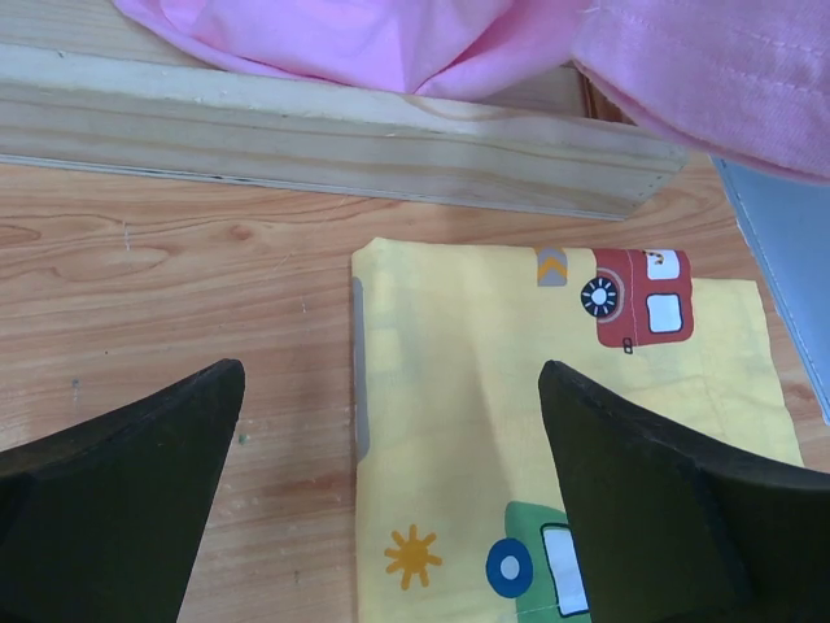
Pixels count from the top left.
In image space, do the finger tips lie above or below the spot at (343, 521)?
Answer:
above
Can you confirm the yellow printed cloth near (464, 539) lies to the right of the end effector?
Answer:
yes
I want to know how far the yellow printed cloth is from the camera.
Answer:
0.177 meters
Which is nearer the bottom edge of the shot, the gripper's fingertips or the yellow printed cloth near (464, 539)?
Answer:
the yellow printed cloth near (464, 539)
